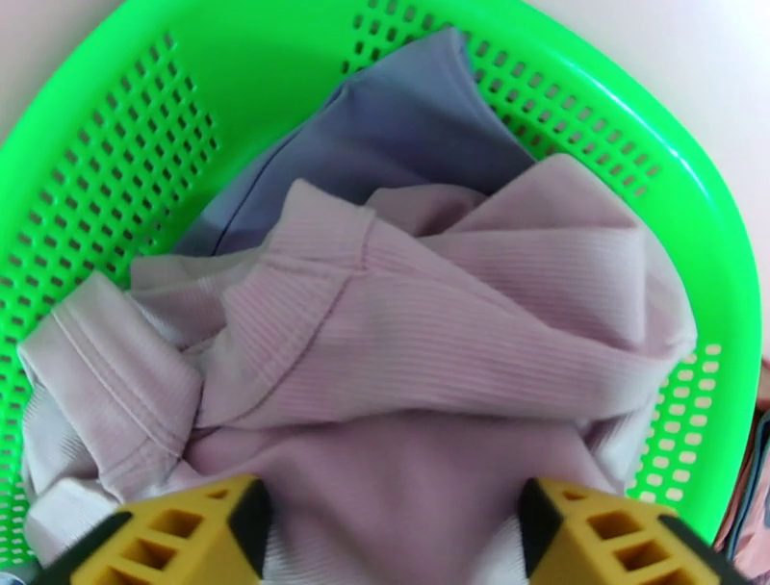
[request] Tell me whether the jaws would still fall short of the green basket at (115,144) once pushed 100 millimetres along their axis. Format: JSON
[reply] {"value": false}
[request] Tell me the distance between the camera and the lilac shirt at (433,317). Give it in millimeters. Format: JSON
[reply] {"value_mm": 82}
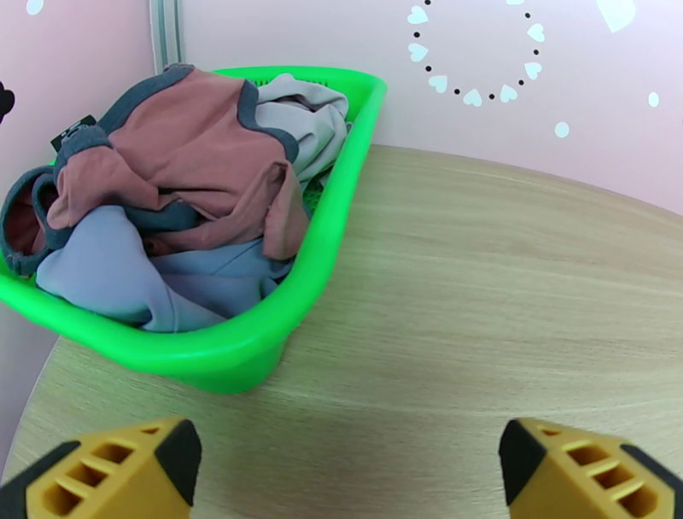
[request] Tell me whether the jaws would still fall short of the pale grey-lilac shirt at (312,119) once pushed 100 millimetres along their axis. Format: JSON
[reply] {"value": true}
